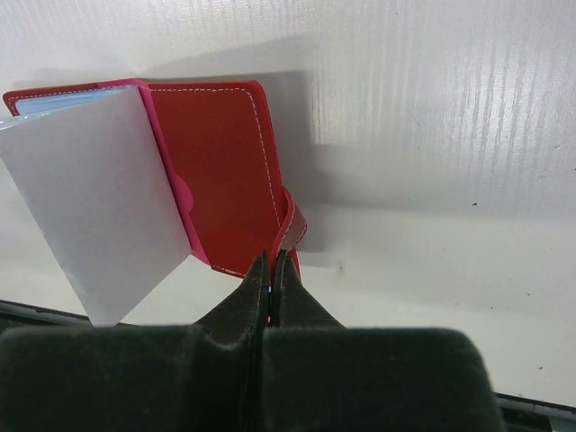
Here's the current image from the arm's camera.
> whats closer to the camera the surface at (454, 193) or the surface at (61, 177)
The surface at (61, 177)
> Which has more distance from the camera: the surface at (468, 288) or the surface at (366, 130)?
The surface at (468, 288)
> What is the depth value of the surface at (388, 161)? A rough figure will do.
~15 cm
